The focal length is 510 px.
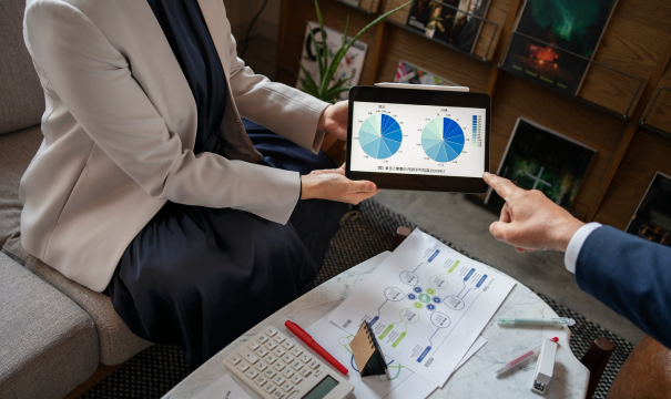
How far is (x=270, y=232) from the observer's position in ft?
4.20

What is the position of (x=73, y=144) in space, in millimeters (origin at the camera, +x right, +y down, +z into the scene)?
(-603, -127, 1181)

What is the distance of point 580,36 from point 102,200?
1650 mm

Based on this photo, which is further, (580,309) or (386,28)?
(386,28)

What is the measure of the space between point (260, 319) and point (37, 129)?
960 mm

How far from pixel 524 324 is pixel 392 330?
0.32 m

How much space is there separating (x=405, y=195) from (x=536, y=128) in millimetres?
638

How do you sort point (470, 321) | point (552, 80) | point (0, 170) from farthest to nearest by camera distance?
point (552, 80), point (0, 170), point (470, 321)

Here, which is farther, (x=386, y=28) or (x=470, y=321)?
(x=386, y=28)

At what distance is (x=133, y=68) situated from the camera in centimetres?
107

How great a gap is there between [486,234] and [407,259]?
1.03m

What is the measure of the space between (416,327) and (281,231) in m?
0.42

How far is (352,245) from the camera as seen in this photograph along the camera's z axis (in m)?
2.06

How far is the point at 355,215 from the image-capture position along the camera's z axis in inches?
85.5

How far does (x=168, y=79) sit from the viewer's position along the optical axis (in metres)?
1.12

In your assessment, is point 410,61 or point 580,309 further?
point 410,61

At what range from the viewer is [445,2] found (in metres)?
2.05

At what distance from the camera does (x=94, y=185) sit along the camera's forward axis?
1.21 m

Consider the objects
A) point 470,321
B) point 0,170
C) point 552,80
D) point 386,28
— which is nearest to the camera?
point 470,321

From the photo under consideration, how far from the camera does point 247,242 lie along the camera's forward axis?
1.24 m

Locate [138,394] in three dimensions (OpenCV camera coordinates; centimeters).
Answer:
(-56, 55, 145)

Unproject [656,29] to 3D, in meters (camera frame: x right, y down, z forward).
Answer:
(1.06, -0.57, 1.70)

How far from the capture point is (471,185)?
1.26 metres
